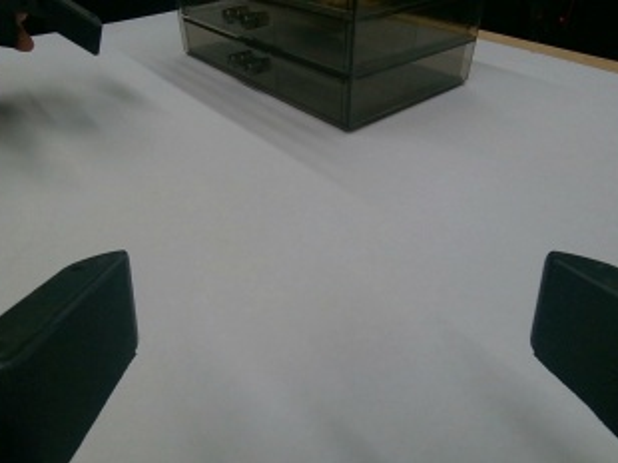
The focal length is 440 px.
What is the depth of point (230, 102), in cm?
33.5
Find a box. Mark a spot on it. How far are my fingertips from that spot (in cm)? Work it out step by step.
Where the fingertips would meet: pixel (330, 264), depth ≈ 11.2 cm
Box: pixel (351, 58), depth ≈ 25.9 cm
Ahead = object depth - fingertip depth = 25.9 - 11.2 = 14.7 cm
Right of the fingertips ≈ 2.4 cm
Down from the fingertips ≈ -11.5 cm
Total distance = sqrt(ahead^2 + right^2 + down^2) = sqrt(14.7^2 + 2.4^2 + (-11.5)^2) = 18.8 cm
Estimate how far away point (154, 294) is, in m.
0.182
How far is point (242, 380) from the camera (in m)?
0.149
